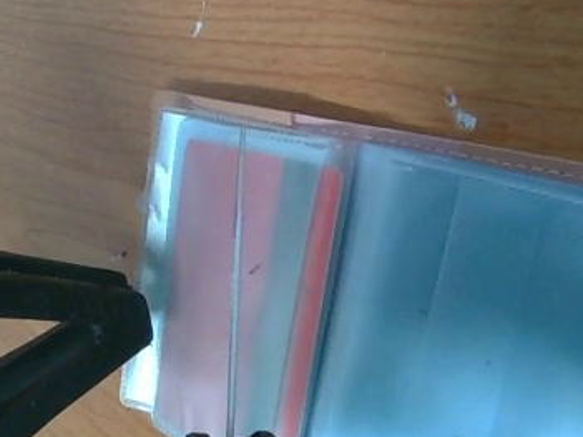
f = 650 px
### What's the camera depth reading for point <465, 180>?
13.1 centimetres

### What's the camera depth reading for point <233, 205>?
16.9 centimetres

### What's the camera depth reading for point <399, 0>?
15.2 centimetres

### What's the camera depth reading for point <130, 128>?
21.8 centimetres

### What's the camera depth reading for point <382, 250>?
14.3 centimetres

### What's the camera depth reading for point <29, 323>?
26.7 centimetres

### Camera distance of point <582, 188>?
12.1 centimetres

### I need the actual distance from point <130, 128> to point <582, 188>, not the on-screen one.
14.6 centimetres

